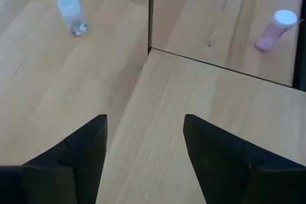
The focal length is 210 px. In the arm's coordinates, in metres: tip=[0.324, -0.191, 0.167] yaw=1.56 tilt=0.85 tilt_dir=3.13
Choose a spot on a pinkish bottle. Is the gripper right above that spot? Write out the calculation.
Pinkish bottle: at (274, 30)
Spot straight below the gripper: (135, 166)
Offset right in the image ≈ 0.197 m
Offset up in the image ≈ 0.177 m
Image right, in the arm's axes = (cos(yaw), sin(yaw)) = (cos(1.56), sin(1.56)) = (0.011, 1.000)
Image up, in the arm's axes = (-sin(yaw), cos(yaw)) = (-1.000, 0.011)
Move = offset right × image right + offset up × image up = 0.197 × (0.011, 1.000) + 0.177 × (-1.000, 0.011) = (-0.175, 0.199) m
New position = tip + move = (0.324, -0.191) + (-0.175, 0.199) = (0.149, 0.008) m
Distance to move = √((-0.175)² + 0.199²) = 0.265 m
Lined up (within 0.02 m)? 0.265 ≥ 0.02, so no
